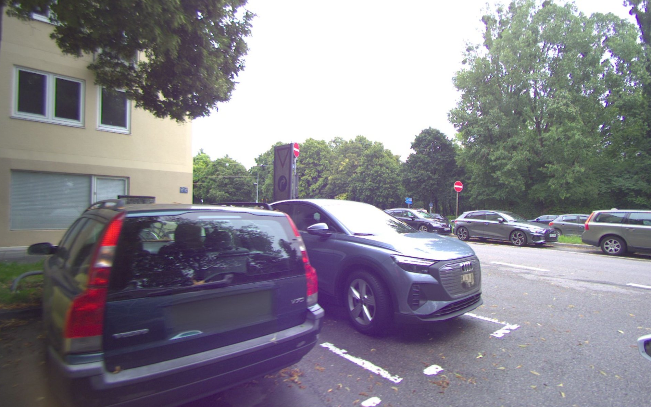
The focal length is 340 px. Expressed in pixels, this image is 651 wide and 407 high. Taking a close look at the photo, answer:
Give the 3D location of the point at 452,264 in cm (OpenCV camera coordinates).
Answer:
(147, 68, 388)

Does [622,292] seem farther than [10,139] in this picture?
No

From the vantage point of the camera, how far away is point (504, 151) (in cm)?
4321

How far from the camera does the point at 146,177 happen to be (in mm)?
11577

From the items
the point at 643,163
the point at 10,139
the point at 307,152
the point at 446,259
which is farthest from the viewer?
the point at 307,152

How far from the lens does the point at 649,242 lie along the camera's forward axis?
10.4 metres

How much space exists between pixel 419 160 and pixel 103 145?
4943 centimetres

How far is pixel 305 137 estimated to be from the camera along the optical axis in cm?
7941

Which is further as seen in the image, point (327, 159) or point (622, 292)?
point (327, 159)

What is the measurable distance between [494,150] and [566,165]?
26.6ft

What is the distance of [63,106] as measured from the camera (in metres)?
13.2

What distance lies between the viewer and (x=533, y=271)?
320 inches

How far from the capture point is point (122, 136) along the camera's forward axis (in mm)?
11129

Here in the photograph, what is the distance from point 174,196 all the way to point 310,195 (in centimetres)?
6667

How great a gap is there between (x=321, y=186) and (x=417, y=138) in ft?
91.0

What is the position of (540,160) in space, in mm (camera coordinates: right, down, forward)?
(28305, -5434, 44224)

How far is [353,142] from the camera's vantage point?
7467cm

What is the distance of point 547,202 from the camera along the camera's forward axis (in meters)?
43.7

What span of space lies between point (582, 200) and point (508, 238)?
121 ft

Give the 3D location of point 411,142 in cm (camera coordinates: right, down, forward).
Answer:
(1456, -988, 5701)

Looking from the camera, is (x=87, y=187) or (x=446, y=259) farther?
(x=87, y=187)

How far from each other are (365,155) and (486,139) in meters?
23.6

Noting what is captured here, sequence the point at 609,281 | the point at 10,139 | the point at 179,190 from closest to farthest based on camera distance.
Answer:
the point at 609,281
the point at 10,139
the point at 179,190
